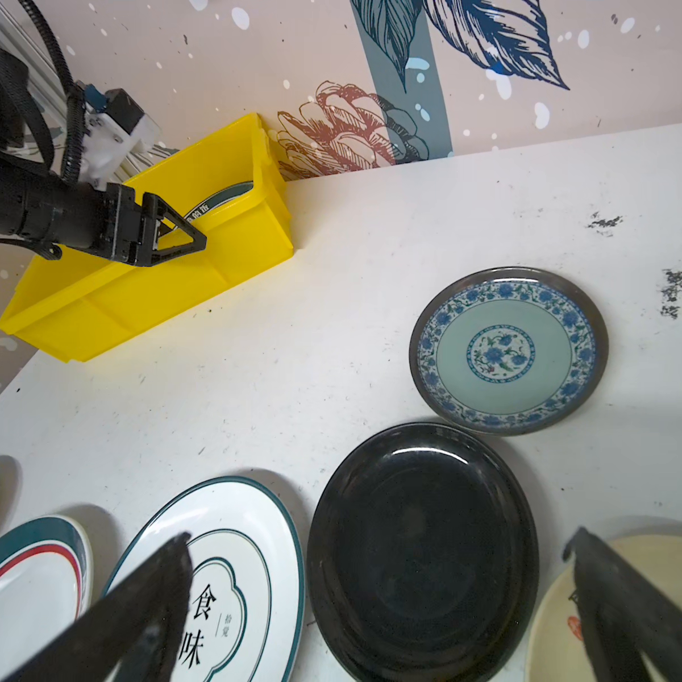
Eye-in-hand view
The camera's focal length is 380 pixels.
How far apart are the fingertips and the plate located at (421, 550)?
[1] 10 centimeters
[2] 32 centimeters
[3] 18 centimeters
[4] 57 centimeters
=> [3] 18 centimeters
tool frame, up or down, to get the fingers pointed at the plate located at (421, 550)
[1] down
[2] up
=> [1] down
